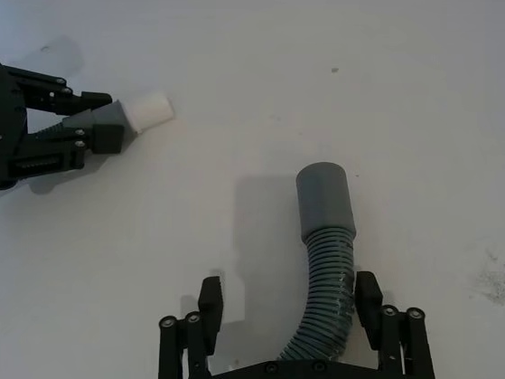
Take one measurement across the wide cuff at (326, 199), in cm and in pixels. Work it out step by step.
True size ≈ 2.6 cm
Opposite edges: (299, 203), (349, 196)
Size in pixels = √((349 − 299)² + (203 − 196)²) = 50 px
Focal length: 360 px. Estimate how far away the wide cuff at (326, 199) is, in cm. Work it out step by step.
Depth = focal length × true size / size in pixels = 360 × 2.6 / 50 = 18.7 cm
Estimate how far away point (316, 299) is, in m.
0.160
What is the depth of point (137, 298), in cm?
20.0
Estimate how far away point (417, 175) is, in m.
0.215
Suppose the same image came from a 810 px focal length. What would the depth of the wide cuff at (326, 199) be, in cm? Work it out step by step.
Depth = focal length × true size / size in pixels = 810 × 2.6 / 50 = 42.1 cm
